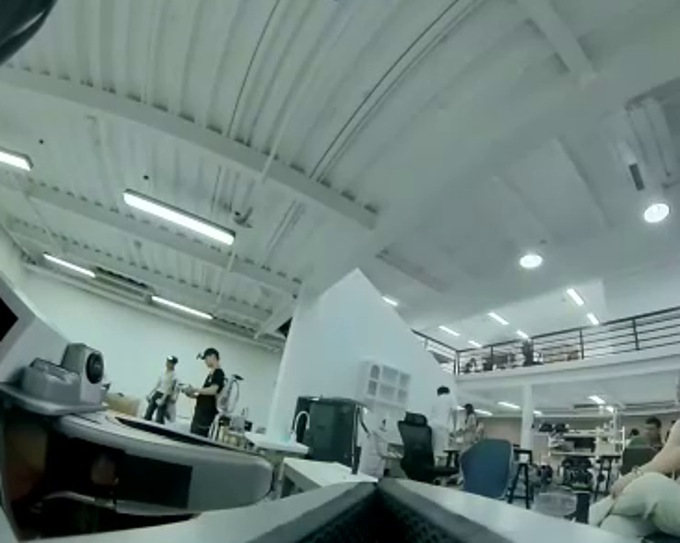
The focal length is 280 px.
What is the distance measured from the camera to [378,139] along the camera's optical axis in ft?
6.368

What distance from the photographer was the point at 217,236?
107.76 inches

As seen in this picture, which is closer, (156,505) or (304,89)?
(156,505)

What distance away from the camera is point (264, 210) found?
2.875 m

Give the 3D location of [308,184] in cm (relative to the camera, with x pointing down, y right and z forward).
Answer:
(-71.0, -26.0, 232.5)

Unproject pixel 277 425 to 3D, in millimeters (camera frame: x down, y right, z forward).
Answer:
(1723, -774, 2874)

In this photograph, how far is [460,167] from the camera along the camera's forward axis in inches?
65.95

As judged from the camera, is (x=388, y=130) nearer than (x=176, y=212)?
Yes

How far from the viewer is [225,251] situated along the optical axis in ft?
12.019

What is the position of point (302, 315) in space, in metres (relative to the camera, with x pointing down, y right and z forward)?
(0.563, -0.486, 3.599)

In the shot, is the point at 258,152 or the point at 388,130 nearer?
the point at 388,130

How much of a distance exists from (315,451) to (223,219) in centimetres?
274.8

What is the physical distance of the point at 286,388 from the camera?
3145mm

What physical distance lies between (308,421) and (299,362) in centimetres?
76.2

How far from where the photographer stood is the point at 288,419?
301.5 cm

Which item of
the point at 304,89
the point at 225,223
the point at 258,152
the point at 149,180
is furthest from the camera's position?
the point at 225,223

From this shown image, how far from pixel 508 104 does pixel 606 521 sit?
2.139 metres

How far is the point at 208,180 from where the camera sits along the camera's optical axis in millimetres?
2611

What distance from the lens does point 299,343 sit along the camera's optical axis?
3.452 metres

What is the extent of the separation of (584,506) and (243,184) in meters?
3.049

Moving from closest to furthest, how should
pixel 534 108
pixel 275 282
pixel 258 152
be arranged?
pixel 534 108, pixel 258 152, pixel 275 282

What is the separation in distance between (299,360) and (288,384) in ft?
1.121

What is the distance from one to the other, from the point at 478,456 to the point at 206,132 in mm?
3136
